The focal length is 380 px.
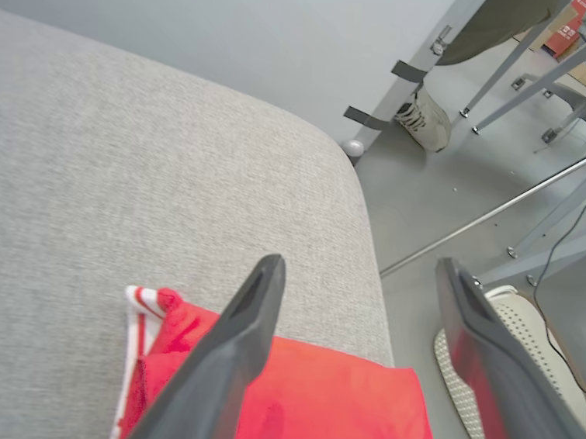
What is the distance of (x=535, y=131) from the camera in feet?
5.480

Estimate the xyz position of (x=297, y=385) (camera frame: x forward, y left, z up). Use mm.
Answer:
(218, -3, -96)

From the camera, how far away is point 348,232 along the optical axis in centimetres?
33.8

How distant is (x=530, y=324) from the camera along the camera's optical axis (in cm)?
71.7

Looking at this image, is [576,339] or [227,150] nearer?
[227,150]

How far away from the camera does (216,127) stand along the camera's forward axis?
0.329 m

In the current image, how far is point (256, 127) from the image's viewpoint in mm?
354

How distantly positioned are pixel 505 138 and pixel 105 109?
1617 mm

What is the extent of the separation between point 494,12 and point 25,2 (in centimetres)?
70.7

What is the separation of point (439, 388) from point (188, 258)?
2.128 ft

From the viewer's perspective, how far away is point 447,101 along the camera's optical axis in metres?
1.474

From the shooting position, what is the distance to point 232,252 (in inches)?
10.40

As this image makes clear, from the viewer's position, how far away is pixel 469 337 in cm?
7.5

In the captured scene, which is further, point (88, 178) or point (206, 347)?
point (88, 178)

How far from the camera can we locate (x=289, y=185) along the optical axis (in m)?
0.327

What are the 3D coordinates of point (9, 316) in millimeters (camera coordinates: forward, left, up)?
(193, 132, -46)

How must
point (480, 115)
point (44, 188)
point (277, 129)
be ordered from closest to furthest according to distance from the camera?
1. point (44, 188)
2. point (277, 129)
3. point (480, 115)

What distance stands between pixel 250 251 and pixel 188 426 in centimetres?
20.9

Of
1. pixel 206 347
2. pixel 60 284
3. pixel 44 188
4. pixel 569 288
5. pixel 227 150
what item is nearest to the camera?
pixel 206 347

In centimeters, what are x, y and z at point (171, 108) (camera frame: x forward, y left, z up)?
(32.0, 9.5, 8.8)

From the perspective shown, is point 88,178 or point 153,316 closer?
point 153,316

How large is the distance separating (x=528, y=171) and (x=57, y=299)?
5.366ft

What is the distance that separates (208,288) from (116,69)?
0.662ft
